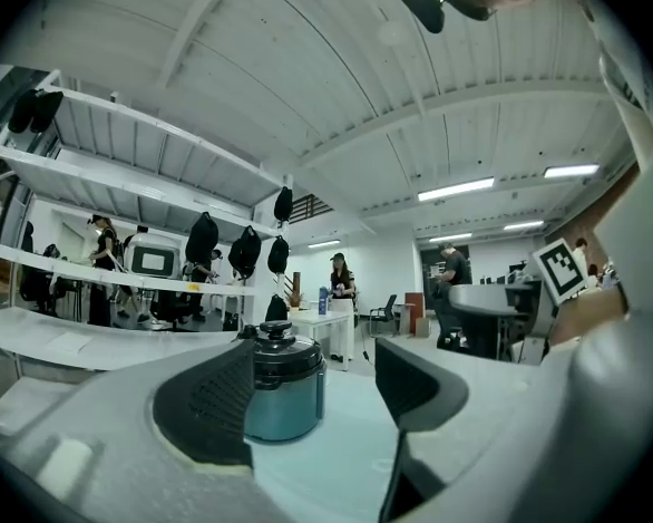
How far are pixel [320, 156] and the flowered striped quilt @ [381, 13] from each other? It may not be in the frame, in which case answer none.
none
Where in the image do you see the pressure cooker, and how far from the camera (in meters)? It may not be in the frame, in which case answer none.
[286, 394], 0.29 m
